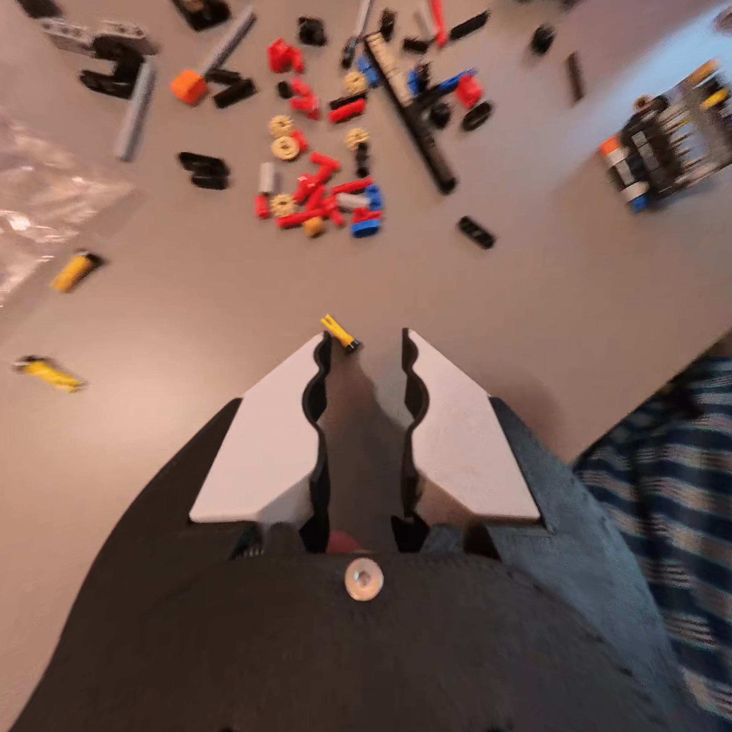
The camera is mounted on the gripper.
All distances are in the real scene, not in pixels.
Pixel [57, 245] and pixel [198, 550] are 17.0 centimetres apart.
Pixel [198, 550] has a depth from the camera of 5.6 centimetres.
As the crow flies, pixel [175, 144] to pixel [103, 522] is 18.5 centimetres.
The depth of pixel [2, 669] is 11.9 centimetres.
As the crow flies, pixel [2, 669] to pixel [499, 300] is 27.0 centimetres.
